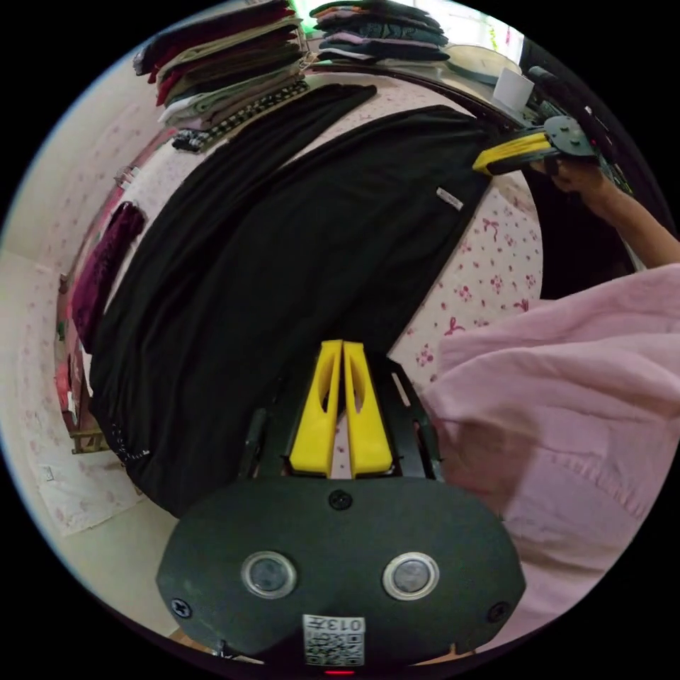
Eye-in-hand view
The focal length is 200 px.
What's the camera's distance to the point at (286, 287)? ~0.228 m
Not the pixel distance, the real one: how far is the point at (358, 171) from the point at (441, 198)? ~0.128 m
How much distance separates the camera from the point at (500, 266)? ~0.205 m
